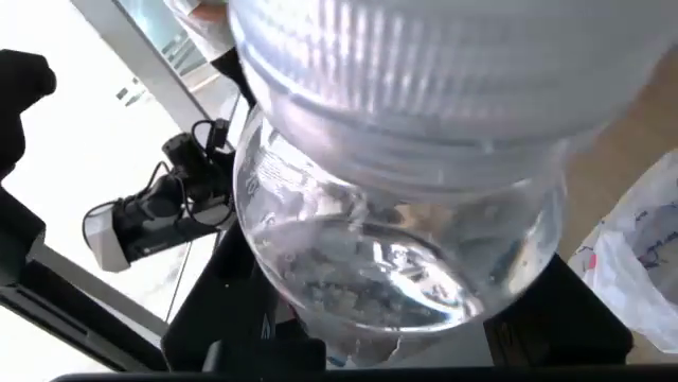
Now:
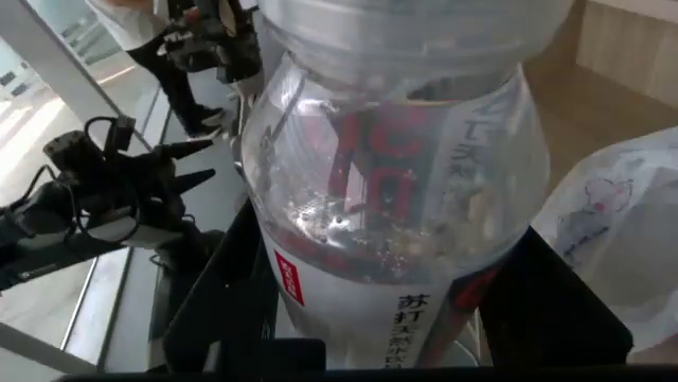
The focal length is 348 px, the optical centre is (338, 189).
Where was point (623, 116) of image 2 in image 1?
out of view
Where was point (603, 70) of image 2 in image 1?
out of view
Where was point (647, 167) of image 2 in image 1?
out of view
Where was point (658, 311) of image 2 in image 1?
out of view
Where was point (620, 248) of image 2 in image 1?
out of view
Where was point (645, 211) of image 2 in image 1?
out of view
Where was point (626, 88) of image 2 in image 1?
out of view
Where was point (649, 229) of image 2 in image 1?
out of view
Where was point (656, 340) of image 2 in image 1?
out of view
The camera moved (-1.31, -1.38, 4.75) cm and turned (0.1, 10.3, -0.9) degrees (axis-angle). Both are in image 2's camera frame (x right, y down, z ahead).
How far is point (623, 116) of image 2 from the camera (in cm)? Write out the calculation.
In image 1: out of view, so can't triangulate
Depth ≈ 69.0 cm
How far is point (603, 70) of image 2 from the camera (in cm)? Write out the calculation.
In image 1: out of view, so can't triangulate
Depth ≈ 78.6 cm
